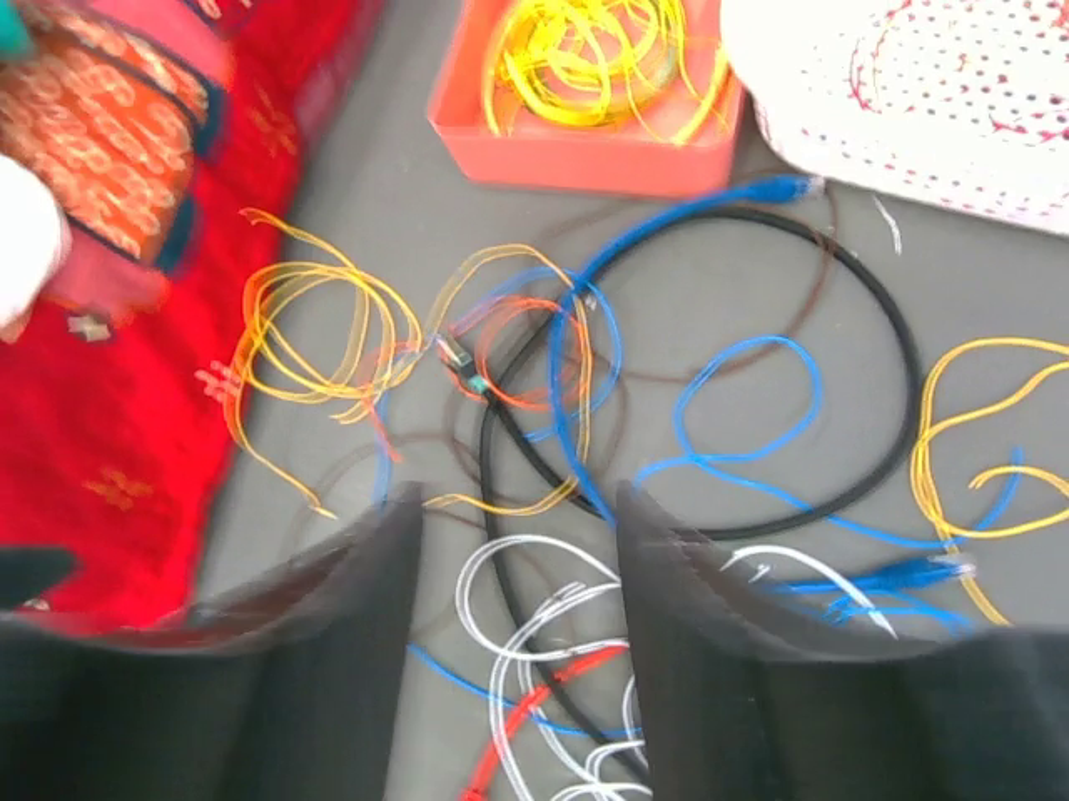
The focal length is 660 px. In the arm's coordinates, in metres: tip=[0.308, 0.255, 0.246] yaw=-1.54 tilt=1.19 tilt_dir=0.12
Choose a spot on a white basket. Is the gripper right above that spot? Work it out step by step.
White basket: pixel (929, 100)
Going straight down, the gripper lands at: (618, 564)
Gap right in the picture ≈ 0.198 m
Gap up in the picture ≈ 0.265 m
Picture right, in the arm's axes = (cos(yaw), sin(yaw)) = (cos(-1.54), sin(-1.54)) = (0.031, -1.000)
Picture up, in the arm's axes = (-sin(yaw), cos(yaw)) = (1.000, 0.031)
Move = gap right * picture right + gap up * picture up = 0.198 * (0.031, -1.000) + 0.265 * (1.000, 0.031) = (0.271, -0.190) m
New position = tip + move = (0.308, 0.255) + (0.271, -0.190) = (0.579, 0.065) m
Distance to move = sqrt(0.271^2 + (-0.190)^2) = 0.331 m
Lined up (within 0.02 m)? 0.331 >= 0.02, so no
